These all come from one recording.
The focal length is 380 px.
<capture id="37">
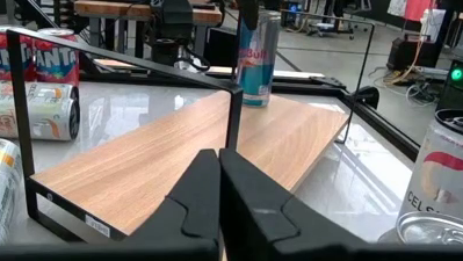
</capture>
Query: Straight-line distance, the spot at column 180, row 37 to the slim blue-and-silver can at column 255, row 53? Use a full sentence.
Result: The actual distance between the spot at column 180, row 37 and the slim blue-and-silver can at column 255, row 53 is close to 235 mm.
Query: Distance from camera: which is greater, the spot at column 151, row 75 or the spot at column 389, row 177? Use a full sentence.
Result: In this photo, of the spot at column 151, row 75 and the spot at column 389, row 177, the more distant one is the spot at column 151, row 75.
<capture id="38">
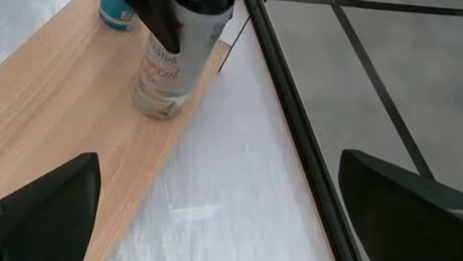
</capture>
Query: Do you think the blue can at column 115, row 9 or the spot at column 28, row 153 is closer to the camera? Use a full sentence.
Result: In this photo, of the blue can at column 115, row 9 and the spot at column 28, row 153, the one closer to the camera is the spot at column 28, row 153.
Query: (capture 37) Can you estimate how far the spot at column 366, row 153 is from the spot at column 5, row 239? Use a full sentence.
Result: The actual distance between the spot at column 5, row 239 and the spot at column 366, row 153 is close to 470 mm.
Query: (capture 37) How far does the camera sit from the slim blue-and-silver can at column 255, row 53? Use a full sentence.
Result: The scene depth at the slim blue-and-silver can at column 255, row 53 is 543 mm.
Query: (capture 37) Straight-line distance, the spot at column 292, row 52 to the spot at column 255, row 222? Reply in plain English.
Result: Straight-line distance, the spot at column 292, row 52 to the spot at column 255, row 222: 3982 mm.
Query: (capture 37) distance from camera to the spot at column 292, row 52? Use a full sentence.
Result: In camera coordinates, the spot at column 292, row 52 has a depth of 3919 mm.
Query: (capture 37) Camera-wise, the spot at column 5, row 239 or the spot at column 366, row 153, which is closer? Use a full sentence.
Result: When the spot at column 5, row 239 and the spot at column 366, row 153 are compared by distance to the camera, the closer is the spot at column 5, row 239.
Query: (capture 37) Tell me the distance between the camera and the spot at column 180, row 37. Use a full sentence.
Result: Judging by eye, the spot at column 180, row 37 is 721 mm from the camera.
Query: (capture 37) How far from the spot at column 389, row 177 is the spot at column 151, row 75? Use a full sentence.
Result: The estimated distance from the spot at column 389, row 177 to the spot at column 151, row 75 is 470 mm.
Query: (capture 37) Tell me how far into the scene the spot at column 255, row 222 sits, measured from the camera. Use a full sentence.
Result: Looking through the camera, the spot at column 255, row 222 is about 68 mm away.
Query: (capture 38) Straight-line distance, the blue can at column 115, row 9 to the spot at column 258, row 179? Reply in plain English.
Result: Straight-line distance, the blue can at column 115, row 9 to the spot at column 258, row 179: 258 mm.
